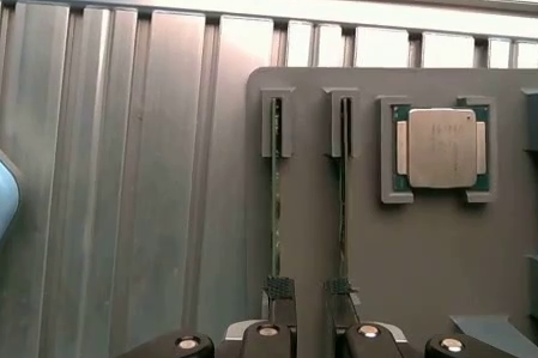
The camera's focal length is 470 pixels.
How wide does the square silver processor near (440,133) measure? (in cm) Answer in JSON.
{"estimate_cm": 3.8}
